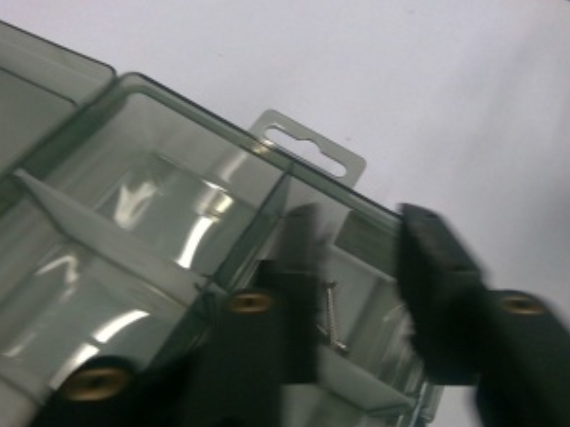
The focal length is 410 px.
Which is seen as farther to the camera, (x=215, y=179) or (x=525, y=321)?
(x=215, y=179)

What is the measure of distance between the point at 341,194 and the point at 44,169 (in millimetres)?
92

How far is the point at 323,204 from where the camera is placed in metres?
0.14

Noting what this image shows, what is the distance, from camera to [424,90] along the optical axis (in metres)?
0.21

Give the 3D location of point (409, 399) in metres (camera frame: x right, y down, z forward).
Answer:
(0.035, 0.052, 0.112)

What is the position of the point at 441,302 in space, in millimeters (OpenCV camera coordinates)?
(28, 16, 71)

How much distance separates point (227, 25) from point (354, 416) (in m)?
0.20

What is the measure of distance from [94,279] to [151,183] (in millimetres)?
43

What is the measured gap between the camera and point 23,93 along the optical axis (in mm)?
181

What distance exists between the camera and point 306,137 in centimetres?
15.0

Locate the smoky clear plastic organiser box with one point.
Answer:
(156, 196)

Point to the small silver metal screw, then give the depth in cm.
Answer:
(331,314), 15.5 cm

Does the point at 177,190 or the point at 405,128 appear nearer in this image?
the point at 177,190

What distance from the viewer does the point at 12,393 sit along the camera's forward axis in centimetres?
13.6

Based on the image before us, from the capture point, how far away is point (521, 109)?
0.22 m

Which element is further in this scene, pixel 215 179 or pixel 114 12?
pixel 114 12

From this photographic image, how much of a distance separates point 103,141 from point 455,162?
0.15 m

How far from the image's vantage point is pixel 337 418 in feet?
0.46

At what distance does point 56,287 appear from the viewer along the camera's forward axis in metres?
0.15
